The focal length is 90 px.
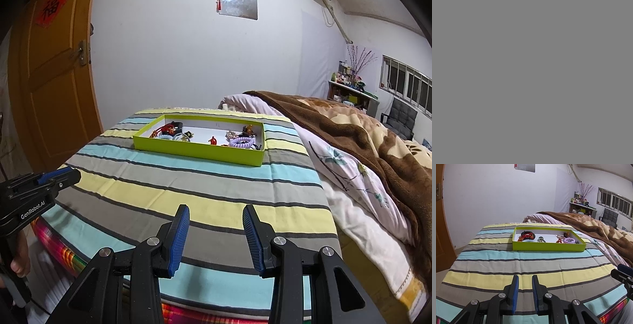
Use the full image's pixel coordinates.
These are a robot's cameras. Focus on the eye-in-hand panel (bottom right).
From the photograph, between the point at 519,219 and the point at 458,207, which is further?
the point at 519,219

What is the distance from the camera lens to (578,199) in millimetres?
2285

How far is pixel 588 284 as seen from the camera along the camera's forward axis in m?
0.193

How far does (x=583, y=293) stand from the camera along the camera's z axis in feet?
0.556

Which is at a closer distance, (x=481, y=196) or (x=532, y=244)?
(x=532, y=244)

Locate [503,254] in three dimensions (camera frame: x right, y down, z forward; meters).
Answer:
(-0.097, 0.033, 0.275)

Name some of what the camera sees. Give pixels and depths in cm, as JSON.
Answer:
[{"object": "striped cloth", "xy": [497, 262], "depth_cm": 24.1}]

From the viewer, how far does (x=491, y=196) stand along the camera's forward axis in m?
1.074

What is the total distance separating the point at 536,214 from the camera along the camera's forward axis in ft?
2.810

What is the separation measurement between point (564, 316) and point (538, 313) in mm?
24

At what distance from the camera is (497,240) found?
35.6cm

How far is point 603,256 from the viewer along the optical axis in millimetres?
318

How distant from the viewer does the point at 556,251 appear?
31.8 centimetres

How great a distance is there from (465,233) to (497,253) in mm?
1159

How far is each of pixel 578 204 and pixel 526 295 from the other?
266.0 cm

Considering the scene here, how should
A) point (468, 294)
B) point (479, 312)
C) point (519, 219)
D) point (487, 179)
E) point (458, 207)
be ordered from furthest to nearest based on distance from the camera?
1. point (519, 219)
2. point (487, 179)
3. point (458, 207)
4. point (468, 294)
5. point (479, 312)

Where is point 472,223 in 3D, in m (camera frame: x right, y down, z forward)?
(-0.851, -0.313, 1.065)

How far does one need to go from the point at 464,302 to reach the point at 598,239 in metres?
0.807
